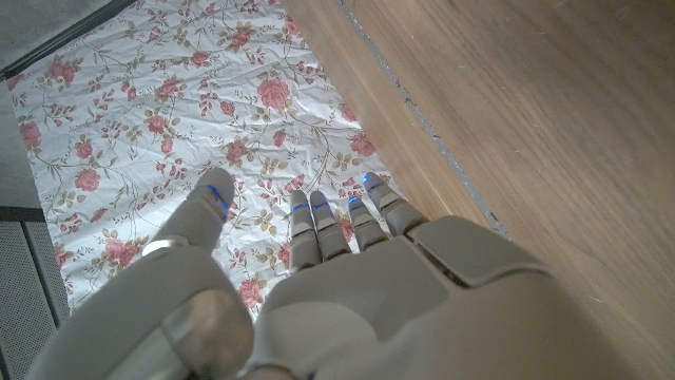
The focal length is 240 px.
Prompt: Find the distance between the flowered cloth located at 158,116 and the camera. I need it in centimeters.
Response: Its depth is about 64 centimeters.

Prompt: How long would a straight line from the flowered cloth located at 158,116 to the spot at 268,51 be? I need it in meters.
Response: Around 0.34 meters.

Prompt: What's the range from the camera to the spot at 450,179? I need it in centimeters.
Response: The spot at 450,179 sits about 32 centimeters away.

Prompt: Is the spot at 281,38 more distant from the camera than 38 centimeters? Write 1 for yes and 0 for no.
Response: 1

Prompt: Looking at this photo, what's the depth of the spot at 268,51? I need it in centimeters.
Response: Looks like 65 centimeters.

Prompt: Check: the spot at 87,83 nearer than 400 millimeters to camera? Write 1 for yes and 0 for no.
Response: 0

